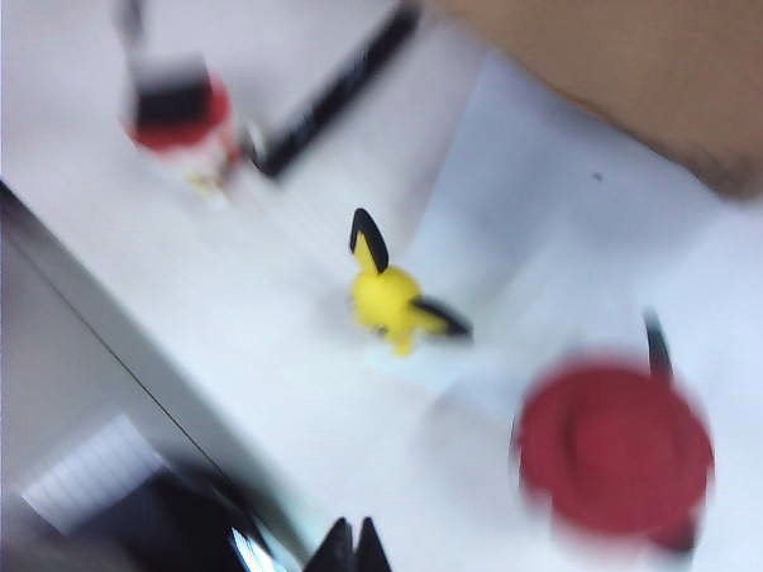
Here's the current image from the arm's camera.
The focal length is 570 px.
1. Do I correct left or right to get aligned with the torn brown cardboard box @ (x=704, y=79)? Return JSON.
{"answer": "right"}
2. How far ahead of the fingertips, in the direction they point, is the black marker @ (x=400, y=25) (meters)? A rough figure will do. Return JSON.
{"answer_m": 0.30}
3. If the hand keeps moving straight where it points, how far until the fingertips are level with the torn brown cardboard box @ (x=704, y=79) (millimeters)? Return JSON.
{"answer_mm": 130}
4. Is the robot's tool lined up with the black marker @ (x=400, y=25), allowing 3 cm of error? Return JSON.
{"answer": false}
